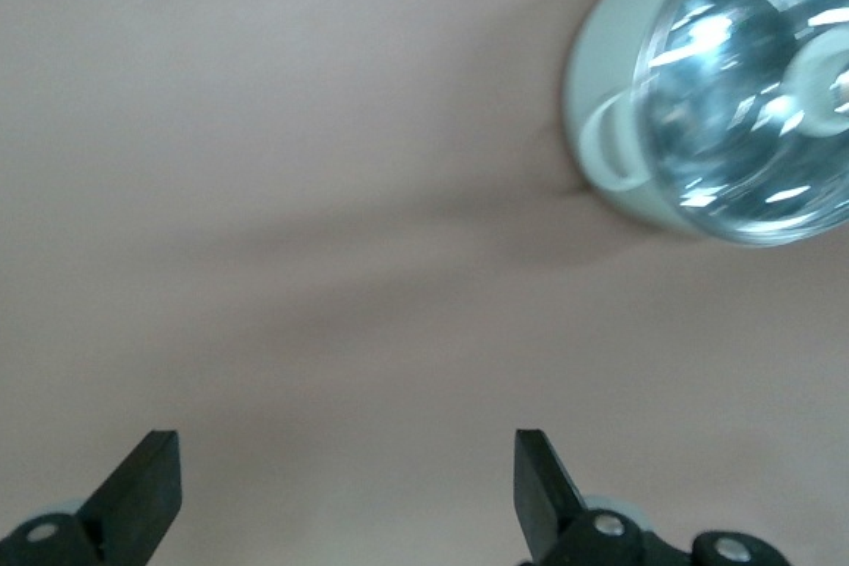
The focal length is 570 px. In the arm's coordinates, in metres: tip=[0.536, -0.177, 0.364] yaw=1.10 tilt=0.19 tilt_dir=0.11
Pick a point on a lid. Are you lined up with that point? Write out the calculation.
Lid: pixel (742, 71)
Where the gripper would land: (329, 198)
Offset right in the image ≈ 0.329 m
Offset up in the image ≈ 0.106 m
Image right, in the arm's axes = (cos(yaw), sin(yaw)) = (cos(1.10), sin(1.10)) = (0.454, 0.891)
Image up, in the arm's axes = (-sin(yaw), cos(yaw)) = (-0.891, 0.454)
Move = offset right · image right + offset up · image up = 0.329 · (0.454, 0.891) + 0.106 · (-0.891, 0.454) = (0.055, 0.341) m
New position = tip + move = (0.536, -0.177) + (0.055, 0.341) = (0.591, 0.164) m
Length of the move = √(0.055² + 0.341²) = 0.345 m
Lined up (within 0.02 m)? 0.345 ≥ 0.02, so no
